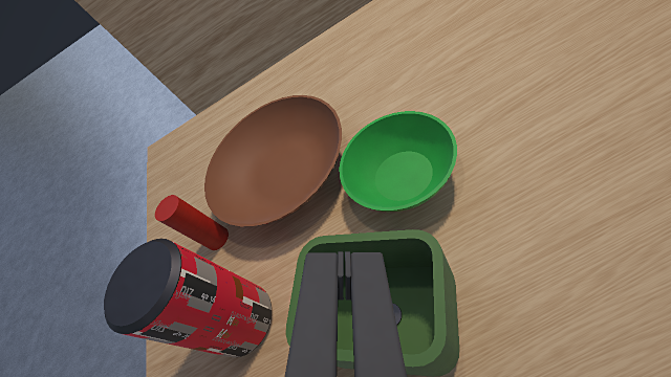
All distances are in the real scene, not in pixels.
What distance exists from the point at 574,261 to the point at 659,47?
0.21m

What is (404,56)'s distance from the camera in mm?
433

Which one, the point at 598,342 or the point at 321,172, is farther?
the point at 321,172

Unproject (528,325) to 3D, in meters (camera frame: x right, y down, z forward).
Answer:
(0.132, 0.093, 0.240)

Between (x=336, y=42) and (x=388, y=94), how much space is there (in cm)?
15.3

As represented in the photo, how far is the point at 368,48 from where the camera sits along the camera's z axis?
1.537ft

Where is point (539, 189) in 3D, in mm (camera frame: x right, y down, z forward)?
(165, 0, 284)

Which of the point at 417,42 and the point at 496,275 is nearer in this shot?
the point at 496,275

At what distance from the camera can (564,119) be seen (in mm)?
306

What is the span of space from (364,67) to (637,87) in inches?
10.89

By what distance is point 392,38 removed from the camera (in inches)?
18.09

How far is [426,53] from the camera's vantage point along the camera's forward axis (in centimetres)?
41.9

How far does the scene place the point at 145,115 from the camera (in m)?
2.43

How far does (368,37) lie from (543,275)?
369 millimetres

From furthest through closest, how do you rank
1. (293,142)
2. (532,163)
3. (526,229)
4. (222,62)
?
(222,62) > (293,142) > (532,163) > (526,229)

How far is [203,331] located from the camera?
0.26 meters

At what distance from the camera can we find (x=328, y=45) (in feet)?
1.67
